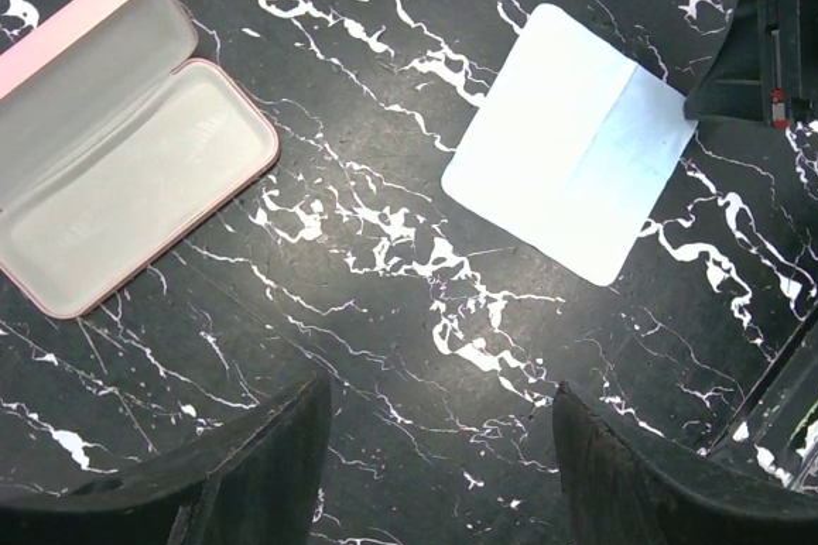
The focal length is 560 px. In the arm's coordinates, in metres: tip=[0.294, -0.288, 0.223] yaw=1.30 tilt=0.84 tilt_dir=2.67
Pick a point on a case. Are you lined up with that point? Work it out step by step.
Case: at (130, 137)
Spot straight below the gripper: (372, 330)
Gap right in the picture: about -0.140 m
Gap up in the picture: about 0.114 m
Picture right, in the arm's axes = (cos(yaw), sin(yaw)) = (cos(1.30), sin(1.30)) = (0.267, 0.964)
Picture up, in the arm's axes = (-sin(yaw), cos(yaw)) = (-0.964, 0.267)
Move = gap right * picture right + gap up * picture up = -0.140 * (0.267, 0.964) + 0.114 * (-0.964, 0.267) = (-0.147, -0.105) m
Target = tip + move = (0.294, -0.288) + (-0.147, -0.105) = (0.147, -0.393) m
Distance to move = sqrt((-0.147)^2 + (-0.105)^2) = 0.181 m
Lined up (within 0.02 m)? 0.181 >= 0.02, so no
